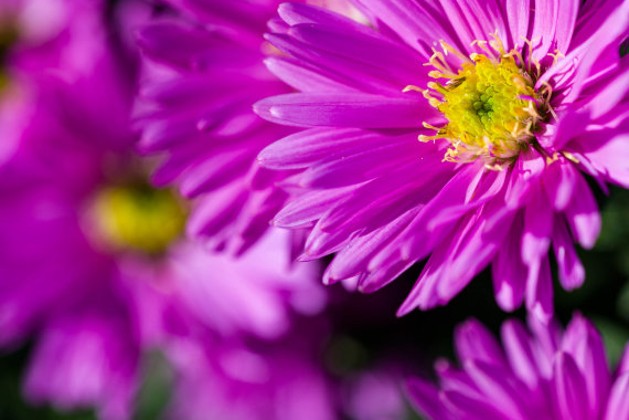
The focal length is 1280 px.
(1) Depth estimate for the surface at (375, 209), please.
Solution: 9.7 cm
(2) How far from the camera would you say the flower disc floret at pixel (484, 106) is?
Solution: 10.7 cm
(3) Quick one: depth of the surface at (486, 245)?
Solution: 9.0 cm
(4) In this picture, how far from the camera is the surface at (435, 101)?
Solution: 10.6 cm
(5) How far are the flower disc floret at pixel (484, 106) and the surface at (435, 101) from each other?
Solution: 0.4 cm
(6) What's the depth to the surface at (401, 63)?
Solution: 10.4 cm
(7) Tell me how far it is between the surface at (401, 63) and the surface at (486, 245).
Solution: 2.0 cm
